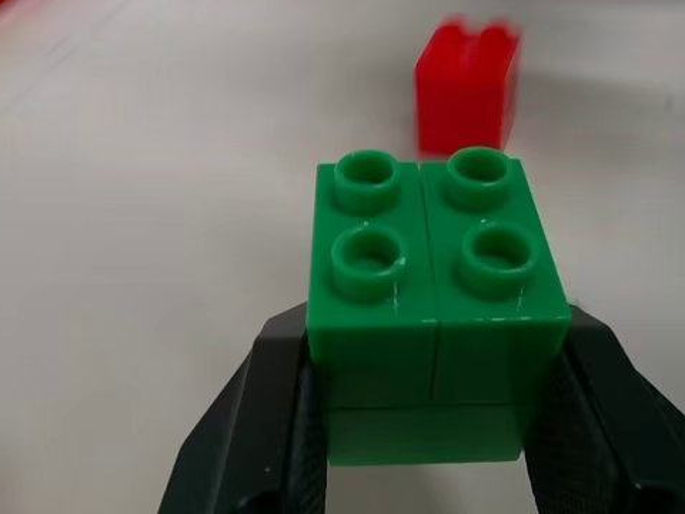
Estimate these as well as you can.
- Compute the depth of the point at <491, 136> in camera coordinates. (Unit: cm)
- about 19.6 cm
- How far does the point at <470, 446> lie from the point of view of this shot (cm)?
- about 8.6 cm
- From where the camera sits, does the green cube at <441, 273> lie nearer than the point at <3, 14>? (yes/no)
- yes
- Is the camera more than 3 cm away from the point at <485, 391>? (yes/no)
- yes
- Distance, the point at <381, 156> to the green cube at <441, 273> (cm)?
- about 2.4 cm
